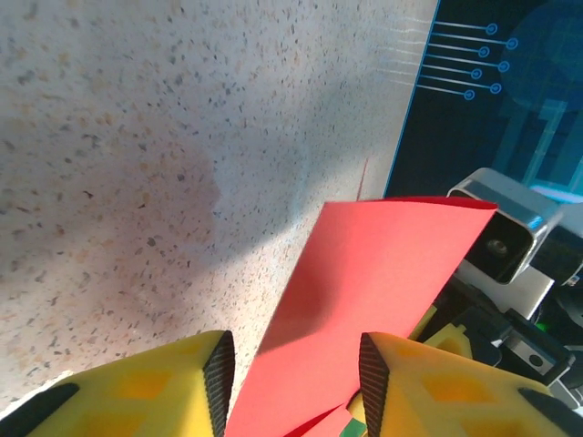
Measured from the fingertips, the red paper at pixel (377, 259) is 3.2 centimeters away.
